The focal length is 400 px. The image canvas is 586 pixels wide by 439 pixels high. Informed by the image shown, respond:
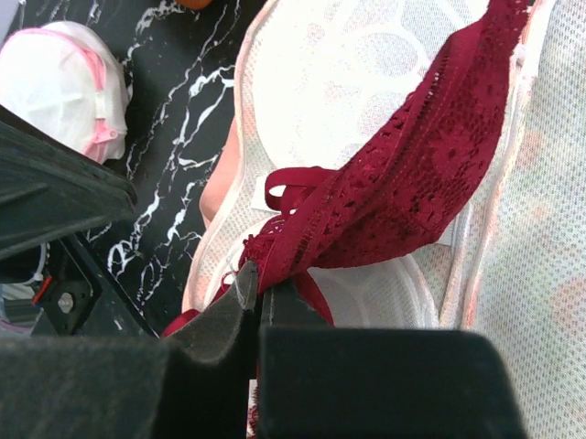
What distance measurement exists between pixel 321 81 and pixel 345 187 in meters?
0.177

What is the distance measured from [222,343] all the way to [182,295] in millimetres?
258

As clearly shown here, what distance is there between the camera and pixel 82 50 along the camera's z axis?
351 millimetres

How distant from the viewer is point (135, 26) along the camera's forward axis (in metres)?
0.381

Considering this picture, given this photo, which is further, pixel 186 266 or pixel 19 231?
pixel 186 266

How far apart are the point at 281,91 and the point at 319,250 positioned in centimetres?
19.0

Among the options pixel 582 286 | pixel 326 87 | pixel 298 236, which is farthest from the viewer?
pixel 326 87

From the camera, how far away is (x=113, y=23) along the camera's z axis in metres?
0.397

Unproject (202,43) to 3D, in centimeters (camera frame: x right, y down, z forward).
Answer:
(-7.7, -14.9, 33.4)

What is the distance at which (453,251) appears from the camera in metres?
0.221

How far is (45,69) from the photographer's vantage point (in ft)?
1.166

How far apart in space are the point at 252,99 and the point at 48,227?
0.547ft

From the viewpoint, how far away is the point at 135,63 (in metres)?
0.375

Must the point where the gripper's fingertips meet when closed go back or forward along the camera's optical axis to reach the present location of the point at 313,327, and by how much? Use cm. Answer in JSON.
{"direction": "back", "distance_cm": 11.3}

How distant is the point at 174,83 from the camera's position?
0.346 metres

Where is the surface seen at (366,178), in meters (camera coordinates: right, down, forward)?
(0.021, -0.012, 0.114)

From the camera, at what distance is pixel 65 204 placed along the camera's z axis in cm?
16.9

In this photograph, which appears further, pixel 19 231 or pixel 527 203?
pixel 527 203

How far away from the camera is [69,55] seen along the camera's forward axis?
1.153 ft

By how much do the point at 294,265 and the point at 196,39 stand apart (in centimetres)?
28.7

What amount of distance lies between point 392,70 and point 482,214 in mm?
105

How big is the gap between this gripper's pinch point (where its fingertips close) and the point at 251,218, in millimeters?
120

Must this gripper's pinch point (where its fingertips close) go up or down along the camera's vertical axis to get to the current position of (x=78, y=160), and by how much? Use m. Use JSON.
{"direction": "up", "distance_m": 0.045}

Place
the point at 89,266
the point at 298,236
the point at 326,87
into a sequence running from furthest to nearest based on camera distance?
the point at 89,266 > the point at 326,87 > the point at 298,236

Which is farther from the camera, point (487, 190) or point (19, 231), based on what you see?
point (487, 190)

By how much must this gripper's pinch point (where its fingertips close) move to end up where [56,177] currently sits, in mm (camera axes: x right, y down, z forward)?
(-88, -37, 13)

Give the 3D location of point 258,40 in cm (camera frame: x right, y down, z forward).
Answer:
(-2.6, -13.2, 29.2)
